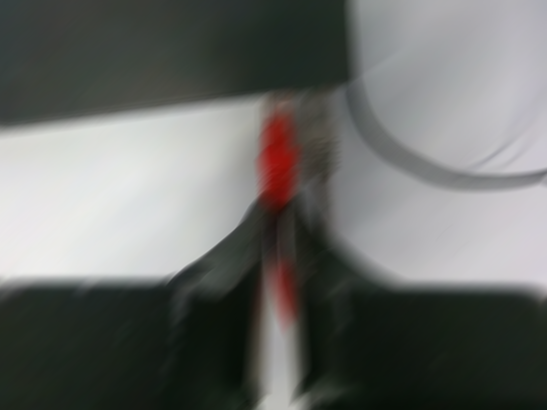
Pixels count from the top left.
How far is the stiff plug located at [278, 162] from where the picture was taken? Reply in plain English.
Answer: 13.2 cm or so.
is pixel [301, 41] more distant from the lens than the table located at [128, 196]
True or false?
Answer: False
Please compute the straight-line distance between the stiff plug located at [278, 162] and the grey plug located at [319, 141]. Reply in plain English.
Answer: Approximately 1.9 cm.
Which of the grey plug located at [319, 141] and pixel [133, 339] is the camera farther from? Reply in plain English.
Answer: I think the grey plug located at [319, 141].
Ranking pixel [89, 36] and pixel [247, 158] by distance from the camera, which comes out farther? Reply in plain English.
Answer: Pixel [247, 158] lies farther out.
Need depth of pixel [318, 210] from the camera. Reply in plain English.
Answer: Somewhere near 14.6 cm.
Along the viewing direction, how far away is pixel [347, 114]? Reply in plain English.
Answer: The depth is 14.8 cm.
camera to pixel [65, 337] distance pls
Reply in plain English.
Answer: Depth: 3.5 cm.
